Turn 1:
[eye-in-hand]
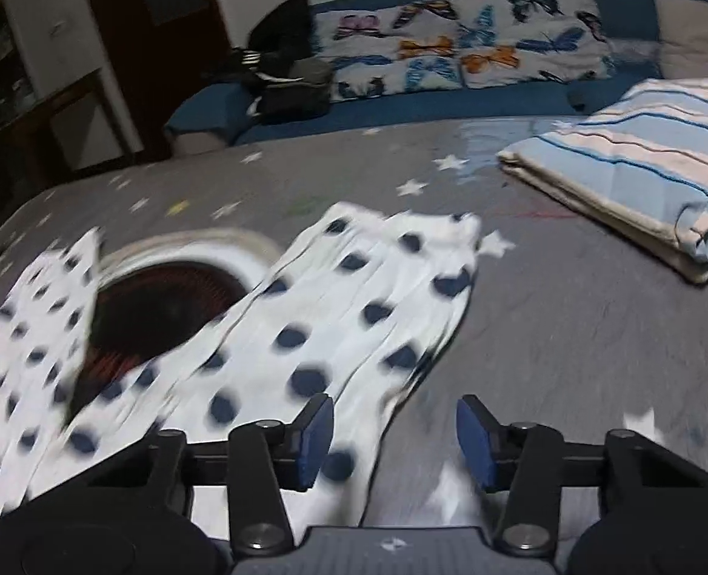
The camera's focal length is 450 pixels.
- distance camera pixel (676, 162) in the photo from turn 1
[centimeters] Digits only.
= 24.1
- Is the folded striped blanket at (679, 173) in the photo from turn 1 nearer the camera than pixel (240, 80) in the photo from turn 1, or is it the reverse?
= folded striped blanket at (679, 173) in the photo from turn 1
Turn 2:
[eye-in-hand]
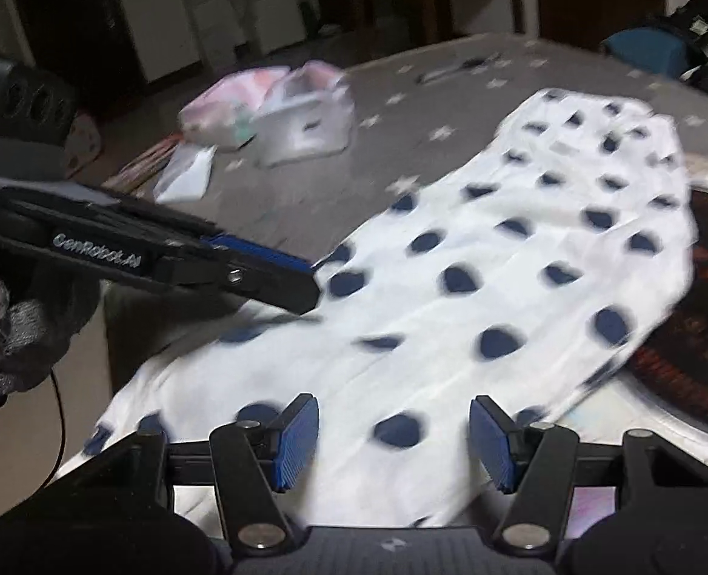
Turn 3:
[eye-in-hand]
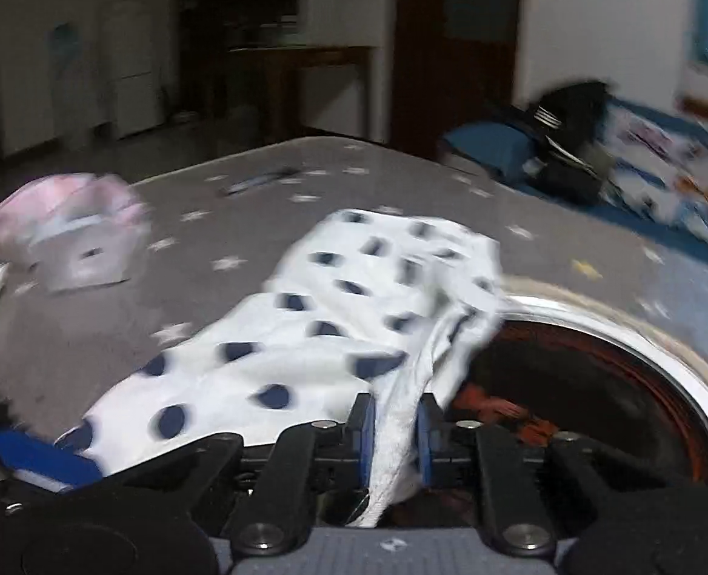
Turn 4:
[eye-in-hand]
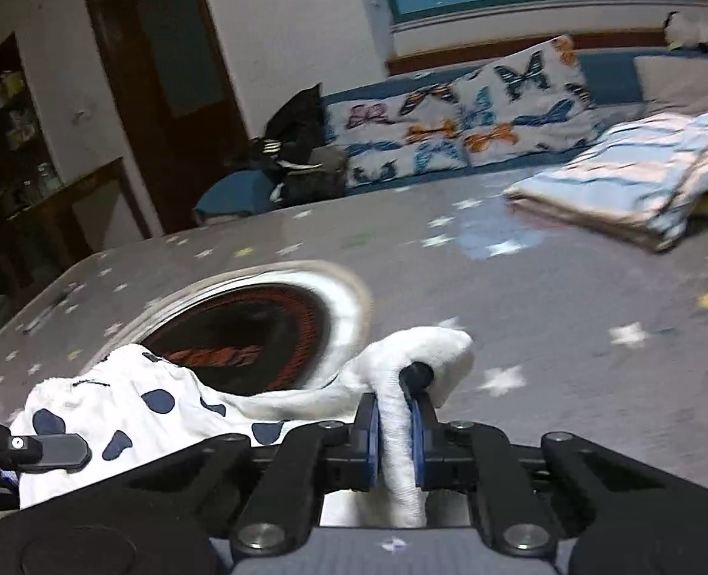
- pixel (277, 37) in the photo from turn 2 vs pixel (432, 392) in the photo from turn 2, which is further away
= pixel (277, 37) in the photo from turn 2
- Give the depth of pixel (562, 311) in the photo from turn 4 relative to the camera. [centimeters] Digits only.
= 31.0
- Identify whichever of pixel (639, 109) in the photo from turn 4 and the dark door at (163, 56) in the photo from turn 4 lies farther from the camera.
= dark door at (163, 56) in the photo from turn 4
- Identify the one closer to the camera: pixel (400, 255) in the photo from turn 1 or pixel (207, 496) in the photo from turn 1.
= pixel (207, 496) in the photo from turn 1
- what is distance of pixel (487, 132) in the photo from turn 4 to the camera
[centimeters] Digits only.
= 174.0
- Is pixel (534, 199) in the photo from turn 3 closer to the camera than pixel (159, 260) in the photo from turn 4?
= yep
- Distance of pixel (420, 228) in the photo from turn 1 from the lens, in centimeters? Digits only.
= 30.7
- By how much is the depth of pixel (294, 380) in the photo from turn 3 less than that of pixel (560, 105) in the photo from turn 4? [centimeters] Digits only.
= 138.5
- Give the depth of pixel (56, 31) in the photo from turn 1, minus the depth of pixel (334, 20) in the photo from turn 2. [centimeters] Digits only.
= -222.3
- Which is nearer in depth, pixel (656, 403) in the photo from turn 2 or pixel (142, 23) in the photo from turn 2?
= pixel (656, 403) in the photo from turn 2
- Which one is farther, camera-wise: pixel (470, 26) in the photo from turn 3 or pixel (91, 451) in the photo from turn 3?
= pixel (470, 26) in the photo from turn 3
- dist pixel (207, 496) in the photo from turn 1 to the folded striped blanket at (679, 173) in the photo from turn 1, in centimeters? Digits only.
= 33.8
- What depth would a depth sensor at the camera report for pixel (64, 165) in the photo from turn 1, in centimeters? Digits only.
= 289.8
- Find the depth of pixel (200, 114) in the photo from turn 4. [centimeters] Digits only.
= 259.9
